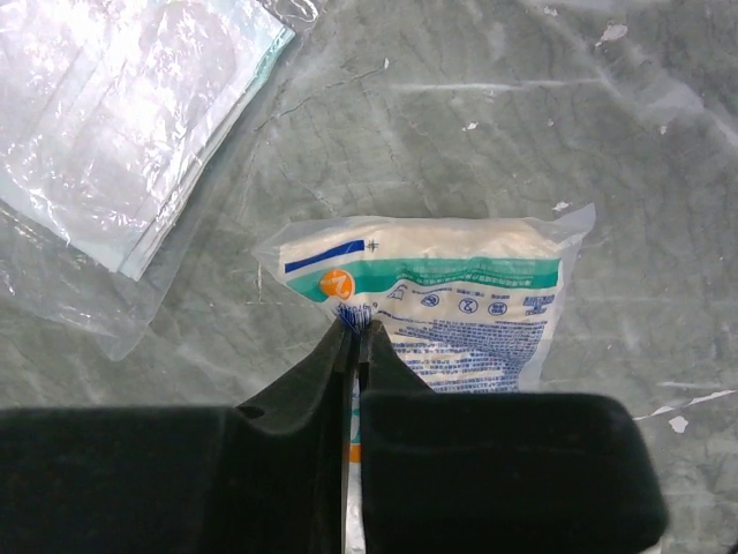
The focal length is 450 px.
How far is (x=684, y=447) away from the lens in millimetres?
180

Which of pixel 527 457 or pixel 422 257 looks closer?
pixel 527 457

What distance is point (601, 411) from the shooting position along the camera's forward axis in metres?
0.03

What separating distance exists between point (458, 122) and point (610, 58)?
0.04 meters

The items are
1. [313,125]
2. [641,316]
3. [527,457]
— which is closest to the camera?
[527,457]

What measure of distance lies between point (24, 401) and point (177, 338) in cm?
6.3

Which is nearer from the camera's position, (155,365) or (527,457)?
(527,457)

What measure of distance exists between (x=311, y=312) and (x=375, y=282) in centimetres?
2.5

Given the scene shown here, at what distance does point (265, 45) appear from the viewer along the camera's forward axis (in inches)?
4.69

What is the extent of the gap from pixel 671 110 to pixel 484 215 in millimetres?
61

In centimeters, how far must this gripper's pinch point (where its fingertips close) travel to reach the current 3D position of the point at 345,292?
1.4

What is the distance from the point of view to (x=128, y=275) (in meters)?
0.14

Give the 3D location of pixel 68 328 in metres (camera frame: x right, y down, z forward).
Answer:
(-0.104, 0.018, 0.150)

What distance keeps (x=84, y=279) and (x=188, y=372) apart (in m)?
0.04

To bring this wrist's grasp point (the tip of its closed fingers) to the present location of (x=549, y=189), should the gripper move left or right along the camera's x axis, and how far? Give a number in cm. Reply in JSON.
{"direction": "right", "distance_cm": 5.6}

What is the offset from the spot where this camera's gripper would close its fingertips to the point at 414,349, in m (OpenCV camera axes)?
(0.015, 0.008, 0.002)

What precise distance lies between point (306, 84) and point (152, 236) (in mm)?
65

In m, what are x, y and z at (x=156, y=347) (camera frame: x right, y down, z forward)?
(-0.076, 0.025, 0.154)

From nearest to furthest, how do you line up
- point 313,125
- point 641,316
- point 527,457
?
point 527,457 → point 313,125 → point 641,316

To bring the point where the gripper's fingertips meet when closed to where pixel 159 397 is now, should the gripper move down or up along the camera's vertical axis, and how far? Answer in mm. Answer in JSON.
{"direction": "down", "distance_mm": 28}

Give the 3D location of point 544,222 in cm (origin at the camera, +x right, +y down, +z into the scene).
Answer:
(5.3, -1.6, 14.2)

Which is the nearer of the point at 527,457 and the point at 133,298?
the point at 527,457

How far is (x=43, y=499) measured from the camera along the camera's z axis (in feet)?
0.10

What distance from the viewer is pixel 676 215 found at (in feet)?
0.47

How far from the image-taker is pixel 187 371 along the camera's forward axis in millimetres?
158

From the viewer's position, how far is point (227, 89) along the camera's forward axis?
12.3cm

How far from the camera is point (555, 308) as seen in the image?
0.15 m
